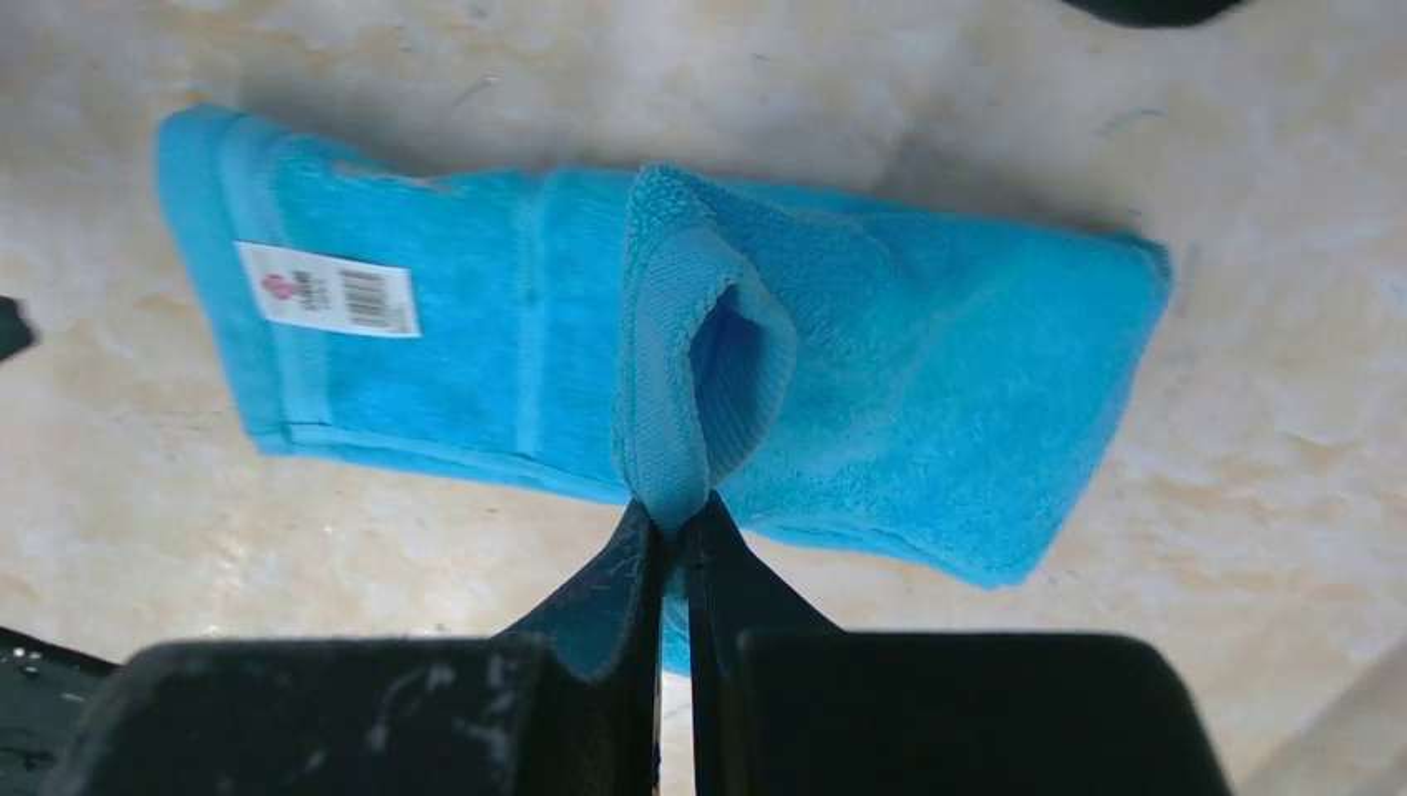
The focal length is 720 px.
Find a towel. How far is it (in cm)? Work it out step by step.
Pixel: (833, 355)
Edges: (191, 277), (1116, 420)
Size in pixels = √((1116 − 191)² + (420 − 277)²) = 936 px
Actual size ≈ 28.8 cm
Depth = focal length × actual size ÷ size in pixels = 720 × 28.8 ÷ 936 = 22.2 cm
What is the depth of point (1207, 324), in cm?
23.0
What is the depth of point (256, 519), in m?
0.274
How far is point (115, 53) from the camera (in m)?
0.205
